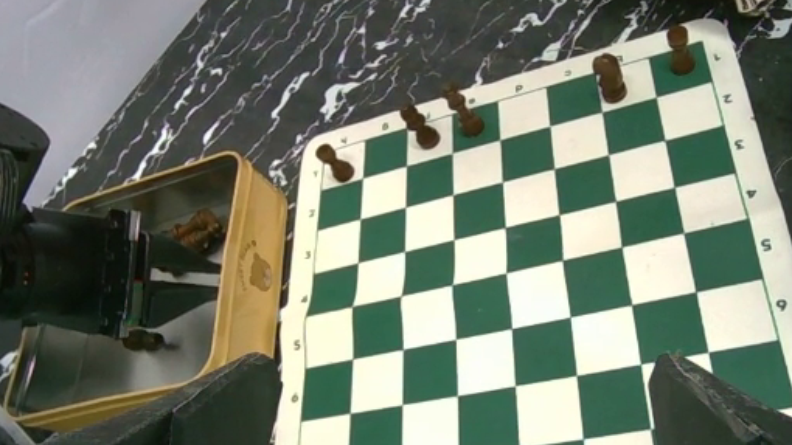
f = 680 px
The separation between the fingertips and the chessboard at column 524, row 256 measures 0.286 m.
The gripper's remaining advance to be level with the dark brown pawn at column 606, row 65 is 0.306 m.
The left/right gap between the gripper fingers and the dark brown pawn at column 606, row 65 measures 0.084 m to the right.
